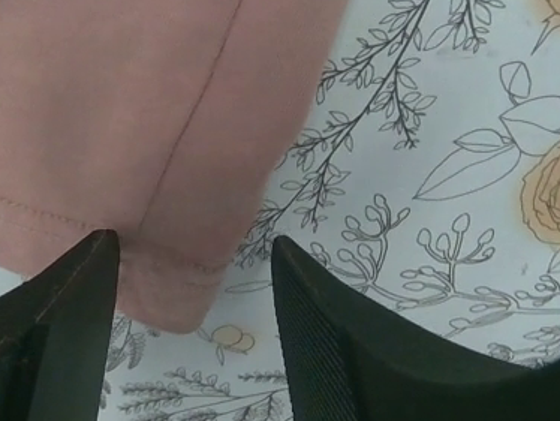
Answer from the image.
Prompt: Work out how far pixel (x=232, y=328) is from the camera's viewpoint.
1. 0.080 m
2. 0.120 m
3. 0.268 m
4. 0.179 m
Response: 4.

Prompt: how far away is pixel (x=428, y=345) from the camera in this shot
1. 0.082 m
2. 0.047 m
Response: 1.

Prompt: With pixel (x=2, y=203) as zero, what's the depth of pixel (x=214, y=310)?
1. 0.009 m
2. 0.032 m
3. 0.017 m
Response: 2.

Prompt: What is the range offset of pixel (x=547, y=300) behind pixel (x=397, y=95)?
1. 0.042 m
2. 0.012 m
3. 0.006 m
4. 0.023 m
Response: 1.

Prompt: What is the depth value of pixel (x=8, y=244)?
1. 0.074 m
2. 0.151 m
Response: 2.

